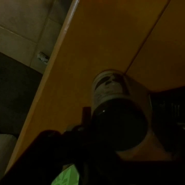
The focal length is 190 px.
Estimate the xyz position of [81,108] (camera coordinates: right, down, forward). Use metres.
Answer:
(-0.015, 0.021, 0.251)

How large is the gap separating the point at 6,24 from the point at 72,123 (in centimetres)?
101.8

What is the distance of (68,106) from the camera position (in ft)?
0.819

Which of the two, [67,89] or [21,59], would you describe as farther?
[21,59]

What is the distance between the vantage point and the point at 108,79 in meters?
0.200

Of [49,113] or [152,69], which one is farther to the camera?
[49,113]

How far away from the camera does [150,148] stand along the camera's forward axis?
0.281 metres

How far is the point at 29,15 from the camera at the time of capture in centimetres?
104.4

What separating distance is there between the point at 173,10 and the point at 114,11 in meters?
0.061

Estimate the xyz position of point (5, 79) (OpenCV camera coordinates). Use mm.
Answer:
(-562, -80, 1207)

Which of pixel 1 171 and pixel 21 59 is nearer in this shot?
pixel 1 171

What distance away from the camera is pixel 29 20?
1.056 metres

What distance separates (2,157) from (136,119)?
107.7cm

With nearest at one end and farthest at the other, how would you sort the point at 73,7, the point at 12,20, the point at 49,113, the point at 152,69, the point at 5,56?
the point at 73,7 → the point at 152,69 → the point at 49,113 → the point at 12,20 → the point at 5,56

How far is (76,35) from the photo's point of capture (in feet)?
0.683

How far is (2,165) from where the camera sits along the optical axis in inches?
39.59

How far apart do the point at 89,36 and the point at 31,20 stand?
3.198 feet

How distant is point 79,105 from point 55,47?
0.080m

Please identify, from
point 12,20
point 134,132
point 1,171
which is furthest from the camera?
point 12,20

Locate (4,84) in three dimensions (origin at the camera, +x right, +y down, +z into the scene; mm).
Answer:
(-573, -51, 1219)

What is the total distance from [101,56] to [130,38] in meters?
0.038

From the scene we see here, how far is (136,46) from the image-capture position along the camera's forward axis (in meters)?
0.214

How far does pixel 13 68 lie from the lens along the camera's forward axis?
1174mm
